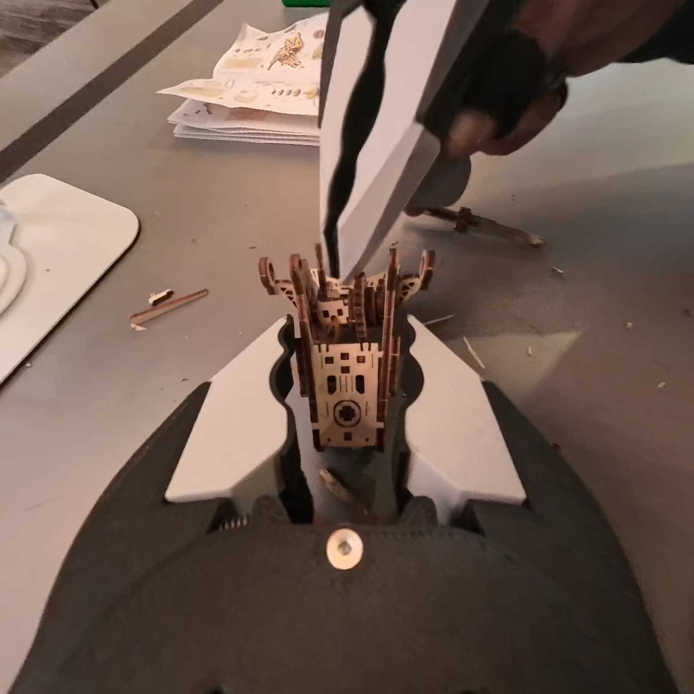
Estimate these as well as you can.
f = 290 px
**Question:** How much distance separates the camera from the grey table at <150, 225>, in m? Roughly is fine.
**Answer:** 0.24

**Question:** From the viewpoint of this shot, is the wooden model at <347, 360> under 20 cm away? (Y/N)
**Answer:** Y

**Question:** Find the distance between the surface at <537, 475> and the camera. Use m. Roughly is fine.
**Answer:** 0.06

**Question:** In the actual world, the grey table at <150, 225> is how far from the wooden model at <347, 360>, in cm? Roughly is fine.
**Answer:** 22

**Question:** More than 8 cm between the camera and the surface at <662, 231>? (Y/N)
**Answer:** Y

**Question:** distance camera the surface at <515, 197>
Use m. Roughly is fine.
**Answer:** 0.21

